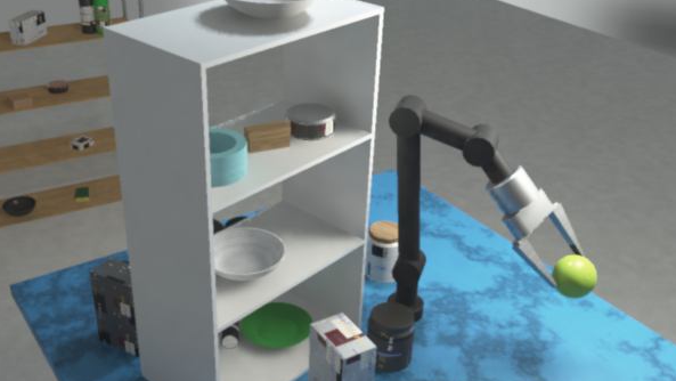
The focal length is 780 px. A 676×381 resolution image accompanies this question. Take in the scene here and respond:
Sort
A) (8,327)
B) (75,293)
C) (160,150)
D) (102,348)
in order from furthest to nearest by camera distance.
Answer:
(8,327)
(75,293)
(102,348)
(160,150)

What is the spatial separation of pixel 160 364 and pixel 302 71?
57.4 cm

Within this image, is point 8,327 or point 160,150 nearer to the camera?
point 160,150

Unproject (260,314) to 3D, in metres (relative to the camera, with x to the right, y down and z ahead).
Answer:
(-0.156, 0.248, 1.548)

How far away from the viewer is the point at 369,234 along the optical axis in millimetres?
1660

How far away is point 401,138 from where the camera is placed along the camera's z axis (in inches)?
55.10

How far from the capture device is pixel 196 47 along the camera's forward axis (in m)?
1.030

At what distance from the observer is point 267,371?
4.656ft

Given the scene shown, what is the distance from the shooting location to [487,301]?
5.418 ft

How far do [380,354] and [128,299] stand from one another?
0.469m

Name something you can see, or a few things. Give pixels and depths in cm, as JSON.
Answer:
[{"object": "block", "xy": [267, 136], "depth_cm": 124.0}, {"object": "jar", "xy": [381, 251], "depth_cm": 164.7}, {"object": "plate", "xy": [277, 325], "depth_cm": 153.0}]

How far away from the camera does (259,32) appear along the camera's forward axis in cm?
109.6

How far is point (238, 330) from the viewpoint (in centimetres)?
151.8

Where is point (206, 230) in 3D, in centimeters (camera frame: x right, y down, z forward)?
(-18.7, 5.8, 109.6)

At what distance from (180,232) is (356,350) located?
0.343 m

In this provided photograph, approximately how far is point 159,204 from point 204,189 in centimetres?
12.8

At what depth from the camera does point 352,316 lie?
1527 mm

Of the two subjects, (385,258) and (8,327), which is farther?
(8,327)
